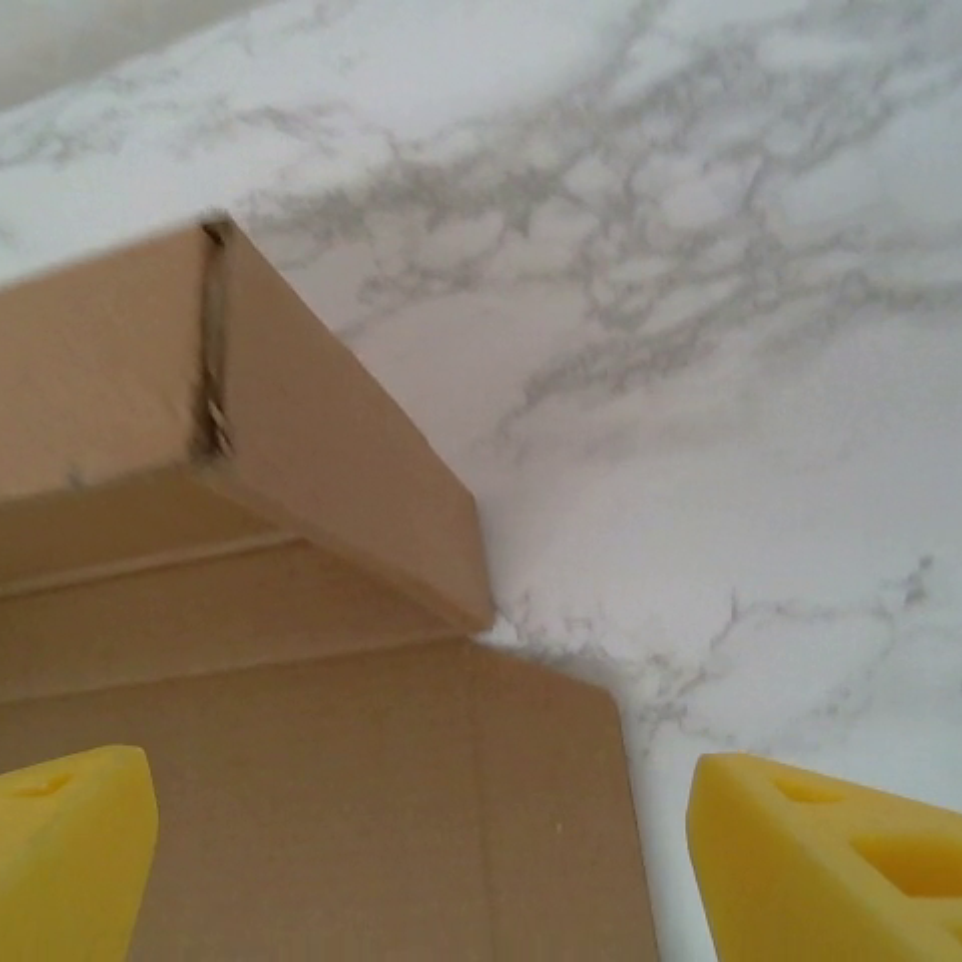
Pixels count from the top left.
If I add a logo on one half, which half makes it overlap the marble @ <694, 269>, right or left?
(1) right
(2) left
(1) right

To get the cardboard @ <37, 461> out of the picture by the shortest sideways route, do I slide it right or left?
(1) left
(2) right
(1) left

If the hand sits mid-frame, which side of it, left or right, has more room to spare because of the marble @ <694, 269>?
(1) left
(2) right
(1) left

